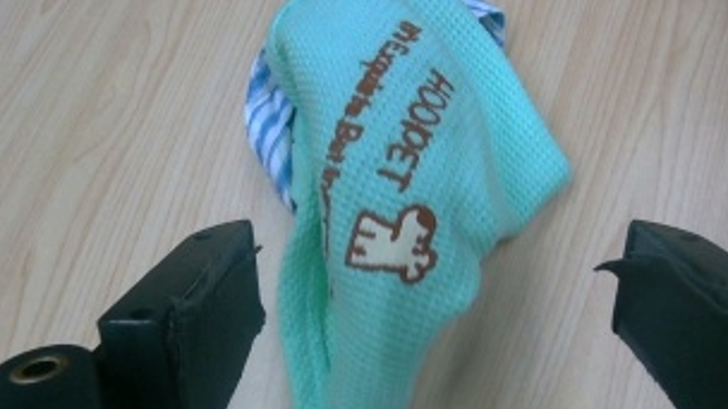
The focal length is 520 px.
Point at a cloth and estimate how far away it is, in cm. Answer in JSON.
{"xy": [408, 214], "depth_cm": 14.0}
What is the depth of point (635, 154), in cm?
19.7
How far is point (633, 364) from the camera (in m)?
0.177
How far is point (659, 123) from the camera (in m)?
0.199
